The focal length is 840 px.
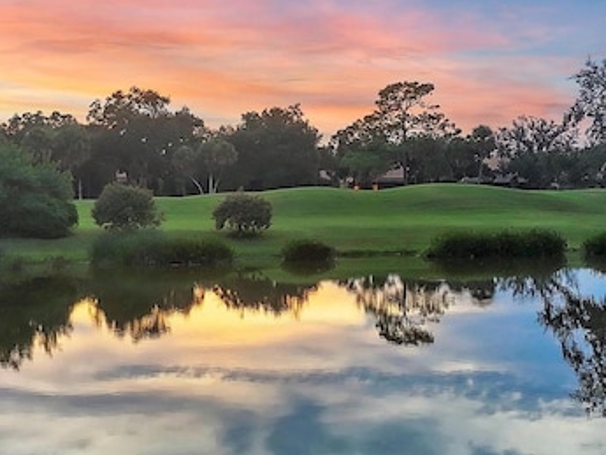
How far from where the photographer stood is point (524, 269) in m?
32.1

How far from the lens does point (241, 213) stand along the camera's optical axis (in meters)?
40.2

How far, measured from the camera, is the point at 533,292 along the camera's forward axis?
25.3 m

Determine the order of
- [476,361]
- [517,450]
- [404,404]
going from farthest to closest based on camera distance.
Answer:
1. [476,361]
2. [404,404]
3. [517,450]

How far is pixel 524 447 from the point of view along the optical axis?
9973 mm

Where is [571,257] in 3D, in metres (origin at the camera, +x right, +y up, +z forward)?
(11.85, -1.32, 36.75)

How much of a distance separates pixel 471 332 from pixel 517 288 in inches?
342

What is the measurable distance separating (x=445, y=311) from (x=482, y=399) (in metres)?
9.31

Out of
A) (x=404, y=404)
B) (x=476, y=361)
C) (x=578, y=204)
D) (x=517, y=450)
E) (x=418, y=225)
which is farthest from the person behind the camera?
(x=578, y=204)

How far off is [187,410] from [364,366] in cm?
390

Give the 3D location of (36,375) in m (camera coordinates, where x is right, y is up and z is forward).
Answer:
(-4.47, -2.48, 14.49)

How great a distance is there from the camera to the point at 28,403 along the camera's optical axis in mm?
12638

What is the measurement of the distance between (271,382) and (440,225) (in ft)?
108

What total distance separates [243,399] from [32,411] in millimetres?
2953

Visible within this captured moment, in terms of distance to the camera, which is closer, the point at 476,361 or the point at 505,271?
the point at 476,361

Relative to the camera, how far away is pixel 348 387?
1314cm

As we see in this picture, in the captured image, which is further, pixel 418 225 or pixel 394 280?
pixel 418 225

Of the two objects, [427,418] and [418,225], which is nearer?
[427,418]

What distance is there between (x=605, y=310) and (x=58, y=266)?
21214 millimetres

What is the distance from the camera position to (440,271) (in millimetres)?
31811

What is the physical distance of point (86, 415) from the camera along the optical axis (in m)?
11.8

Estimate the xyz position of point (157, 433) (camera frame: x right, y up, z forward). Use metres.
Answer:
(-1.84, -2.60, 10.87)

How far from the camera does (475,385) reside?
13.1 meters
